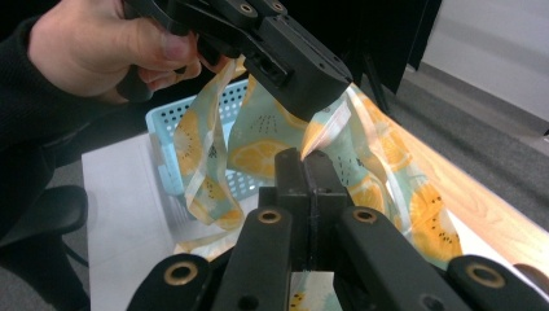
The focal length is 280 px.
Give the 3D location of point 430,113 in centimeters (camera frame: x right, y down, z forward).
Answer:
(86.1, -22.9, 154.1)

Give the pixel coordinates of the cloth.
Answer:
(189,148)

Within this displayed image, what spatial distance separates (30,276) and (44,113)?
0.458 metres

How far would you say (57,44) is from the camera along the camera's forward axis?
0.145 meters

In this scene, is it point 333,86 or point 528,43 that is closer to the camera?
point 333,86

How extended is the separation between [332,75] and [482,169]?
148.2 centimetres

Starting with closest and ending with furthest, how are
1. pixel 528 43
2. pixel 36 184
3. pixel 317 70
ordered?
pixel 317 70 → pixel 36 184 → pixel 528 43

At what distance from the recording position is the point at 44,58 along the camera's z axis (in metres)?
0.153

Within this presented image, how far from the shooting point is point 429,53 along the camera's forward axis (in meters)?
1.748

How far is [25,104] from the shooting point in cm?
17.2

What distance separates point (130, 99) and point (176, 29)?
98mm

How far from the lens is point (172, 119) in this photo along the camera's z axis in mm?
551

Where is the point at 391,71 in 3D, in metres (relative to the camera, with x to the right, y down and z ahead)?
(0.613, -0.433, 1.462)

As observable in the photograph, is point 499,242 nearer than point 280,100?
No

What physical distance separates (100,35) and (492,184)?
4.892ft

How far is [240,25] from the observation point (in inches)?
4.20

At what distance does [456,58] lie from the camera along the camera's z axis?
1.605 m

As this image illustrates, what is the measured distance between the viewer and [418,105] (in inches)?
62.78
